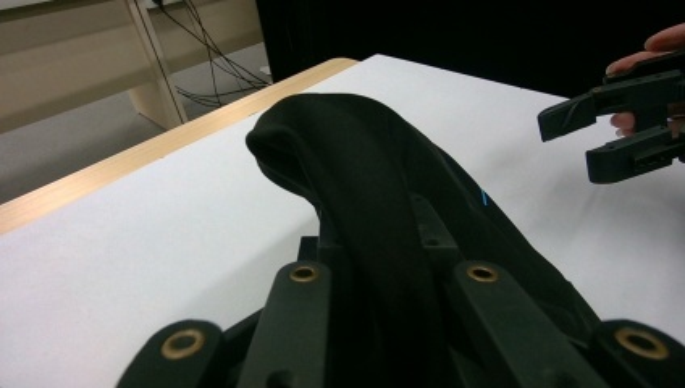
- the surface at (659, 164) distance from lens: 8.0 in
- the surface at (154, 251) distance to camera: 11.7 in
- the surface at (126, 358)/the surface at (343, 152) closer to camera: the surface at (343, 152)
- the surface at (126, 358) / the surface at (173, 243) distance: 3.9 in
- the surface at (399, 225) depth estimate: 3.2 in
